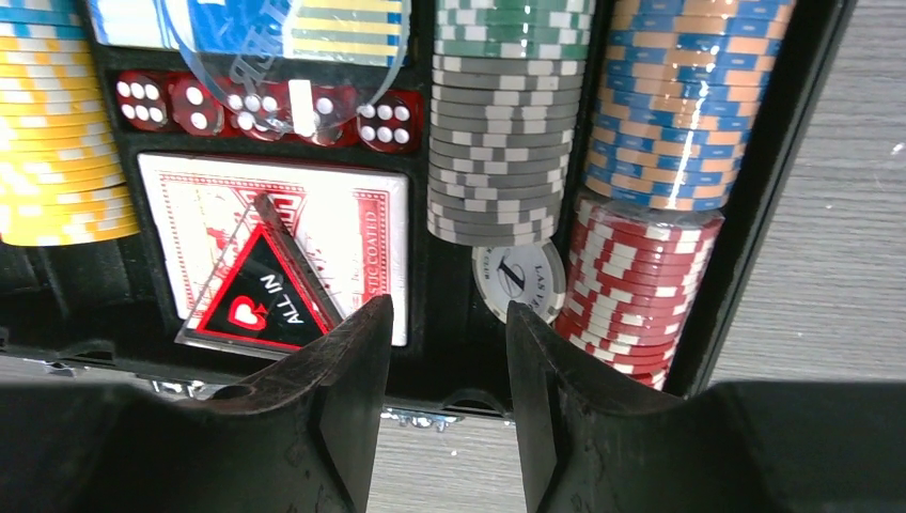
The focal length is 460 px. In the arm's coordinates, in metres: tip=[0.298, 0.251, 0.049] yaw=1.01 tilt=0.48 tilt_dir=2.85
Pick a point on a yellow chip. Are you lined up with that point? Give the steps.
Yellow chip: at (17, 239)
Spot straight below the gripper: (455, 282)
Error right in the picture ~ -0.133 m
Error up in the picture ~ 0.022 m
Picture right, in the arm's axes = (cos(yaw), sin(yaw)) = (cos(1.01), sin(1.01)) = (0.532, 0.847)
Picture up, in the arm's axes = (-sin(yaw), cos(yaw)) = (-0.847, 0.532)
Move = error right * picture right + error up * picture up = -0.133 * (0.532, 0.847) + 0.022 * (-0.847, 0.532) = (-0.089, -0.101) m
Target = tip + move = (0.298, 0.251) + (-0.089, -0.101) = (0.209, 0.150) m
Distance to move = sqrt((-0.089)**2 + (-0.101)**2) = 0.135 m
Lined up (within 0.02 m)? 0.135 >= 0.02, so no
